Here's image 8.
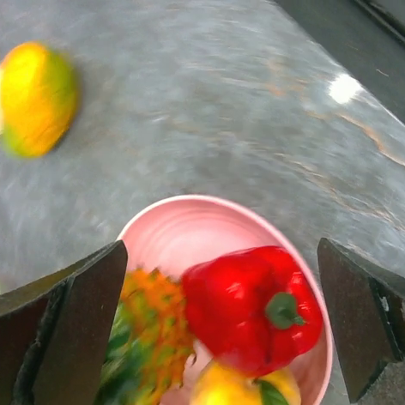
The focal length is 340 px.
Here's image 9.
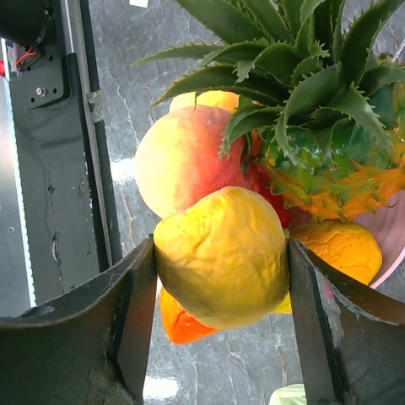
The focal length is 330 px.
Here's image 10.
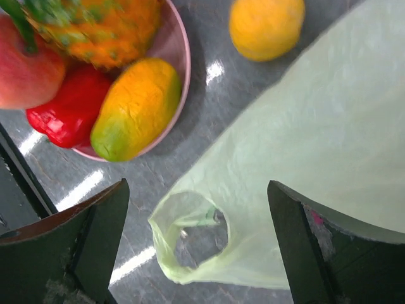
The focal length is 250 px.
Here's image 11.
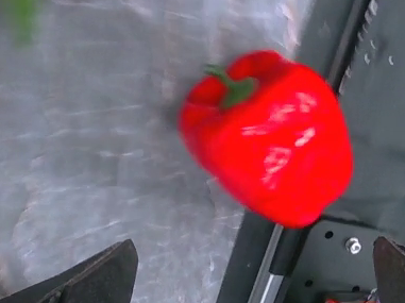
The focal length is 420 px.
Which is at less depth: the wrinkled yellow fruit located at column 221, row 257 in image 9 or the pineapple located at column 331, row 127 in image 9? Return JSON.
{"answer": "wrinkled yellow fruit"}
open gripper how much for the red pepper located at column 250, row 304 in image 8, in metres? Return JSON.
{"answer_m": 0.083}
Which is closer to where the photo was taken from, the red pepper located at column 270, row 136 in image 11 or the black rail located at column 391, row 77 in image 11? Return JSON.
{"answer": "red pepper"}
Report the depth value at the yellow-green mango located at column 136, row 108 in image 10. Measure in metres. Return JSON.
{"answer_m": 0.214}
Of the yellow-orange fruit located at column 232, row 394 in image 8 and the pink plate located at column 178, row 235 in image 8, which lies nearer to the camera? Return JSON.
{"answer": "yellow-orange fruit"}
